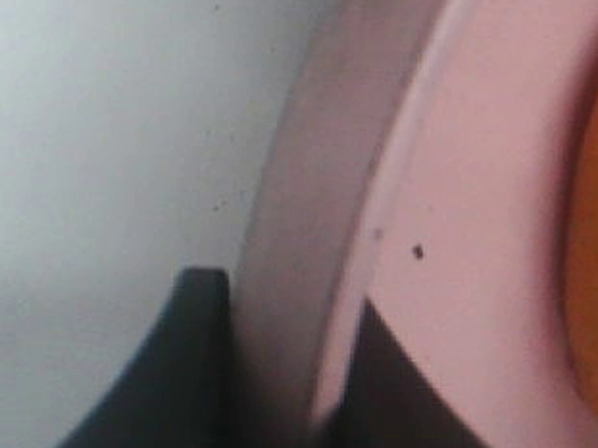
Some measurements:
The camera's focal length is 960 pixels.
Input: Need depth of the plate at 493,54 from the camera. Measure in centimeters. A rough figure will do. Tell me briefly.
Output: Roughly 13 centimetres.
Input: How far do you reckon pixel 81,445 is from the plate at 493,54 (centimeters)? A rough figure will do. Tell me briefly.
Output: Roughly 8 centimetres.
Input: Please report how much more distance separates the camera from pixel 122,210 than from pixel 81,445. Measure in centimeters. A rough figure will do. Tell me briefly.
Output: Just about 13 centimetres.
Input: Which is nearer in depth, pixel 147,66 or pixel 183,352? Answer in a sentence.
Output: Pixel 183,352 is nearer.
